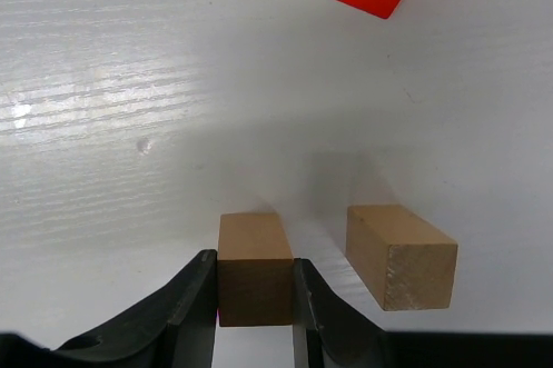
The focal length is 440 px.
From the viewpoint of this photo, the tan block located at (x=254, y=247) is 14.7 cm away.
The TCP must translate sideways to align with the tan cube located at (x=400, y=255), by 4.8 cm to the right.
